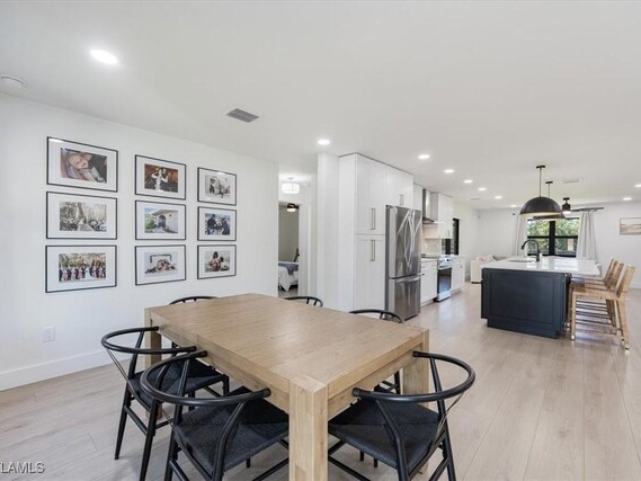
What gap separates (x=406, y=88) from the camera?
7.40 ft

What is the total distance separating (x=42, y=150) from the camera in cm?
268

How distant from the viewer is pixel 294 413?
3.36 feet

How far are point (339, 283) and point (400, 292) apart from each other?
1.16 m

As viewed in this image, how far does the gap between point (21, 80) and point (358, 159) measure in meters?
3.19

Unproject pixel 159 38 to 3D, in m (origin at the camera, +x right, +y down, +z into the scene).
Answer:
(-0.91, -1.15, 1.75)

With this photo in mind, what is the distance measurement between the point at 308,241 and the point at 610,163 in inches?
192

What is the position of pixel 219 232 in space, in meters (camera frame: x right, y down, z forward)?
(-1.28, -0.10, 3.88)

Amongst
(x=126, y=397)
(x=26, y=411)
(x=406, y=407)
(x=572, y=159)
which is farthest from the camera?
(x=572, y=159)

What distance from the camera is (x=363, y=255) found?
4086 mm

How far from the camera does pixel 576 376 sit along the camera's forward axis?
8.96 feet

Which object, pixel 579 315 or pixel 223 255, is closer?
pixel 223 255

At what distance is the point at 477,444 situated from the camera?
185 centimetres

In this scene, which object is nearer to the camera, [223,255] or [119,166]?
[119,166]

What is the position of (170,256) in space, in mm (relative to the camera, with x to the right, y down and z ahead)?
(-1685, 178, 3469)

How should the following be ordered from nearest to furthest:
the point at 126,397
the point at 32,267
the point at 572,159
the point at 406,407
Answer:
the point at 406,407 → the point at 126,397 → the point at 32,267 → the point at 572,159

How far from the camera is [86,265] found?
290cm

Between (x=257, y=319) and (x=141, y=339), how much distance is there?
79 cm

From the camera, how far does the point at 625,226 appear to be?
811 cm

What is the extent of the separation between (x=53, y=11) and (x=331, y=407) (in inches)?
90.0

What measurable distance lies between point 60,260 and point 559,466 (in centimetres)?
394

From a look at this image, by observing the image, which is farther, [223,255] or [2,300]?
[223,255]

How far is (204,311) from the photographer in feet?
6.93
